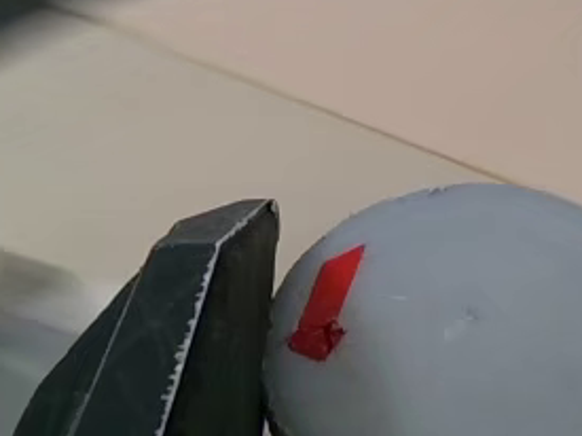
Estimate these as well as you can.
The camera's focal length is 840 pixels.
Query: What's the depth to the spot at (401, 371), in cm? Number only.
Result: 8.3
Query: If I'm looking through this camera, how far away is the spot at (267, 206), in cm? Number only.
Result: 9.6
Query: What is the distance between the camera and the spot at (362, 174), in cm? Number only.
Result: 41.4
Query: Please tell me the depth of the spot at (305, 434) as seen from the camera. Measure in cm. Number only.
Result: 8.2
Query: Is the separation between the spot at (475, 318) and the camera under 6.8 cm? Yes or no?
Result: no
